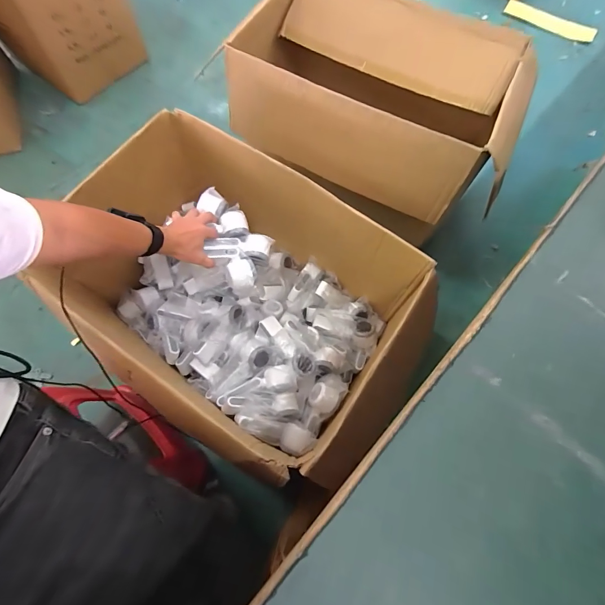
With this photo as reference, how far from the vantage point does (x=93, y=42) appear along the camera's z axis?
1.194 metres

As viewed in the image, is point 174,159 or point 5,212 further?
point 174,159

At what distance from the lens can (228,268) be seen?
27.93 inches

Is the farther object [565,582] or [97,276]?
[97,276]

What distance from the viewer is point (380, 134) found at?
2.565 feet

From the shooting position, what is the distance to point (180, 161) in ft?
3.101

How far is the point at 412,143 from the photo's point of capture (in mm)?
764

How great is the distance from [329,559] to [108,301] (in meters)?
0.900

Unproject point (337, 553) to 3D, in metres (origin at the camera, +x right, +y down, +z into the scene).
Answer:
(0.028, 0.205, 0.276)

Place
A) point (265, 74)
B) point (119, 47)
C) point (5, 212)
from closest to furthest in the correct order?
point (5, 212), point (265, 74), point (119, 47)

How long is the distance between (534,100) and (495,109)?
827 mm

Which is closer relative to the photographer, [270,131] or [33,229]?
[33,229]

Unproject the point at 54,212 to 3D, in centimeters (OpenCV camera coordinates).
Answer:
(-29.6, -10.7, 40.4)

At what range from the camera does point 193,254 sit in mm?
653

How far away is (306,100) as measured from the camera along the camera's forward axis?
0.810m

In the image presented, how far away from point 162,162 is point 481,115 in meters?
0.881

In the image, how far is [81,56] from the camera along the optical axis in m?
1.204

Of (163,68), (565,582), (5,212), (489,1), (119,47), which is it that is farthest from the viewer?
(489,1)

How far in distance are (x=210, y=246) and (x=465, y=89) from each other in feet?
2.862

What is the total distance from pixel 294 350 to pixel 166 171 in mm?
631

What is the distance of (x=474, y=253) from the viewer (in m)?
1.150

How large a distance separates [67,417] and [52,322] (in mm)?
689

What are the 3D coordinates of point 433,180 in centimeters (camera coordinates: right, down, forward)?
(30.8, -28.8, 79.7)
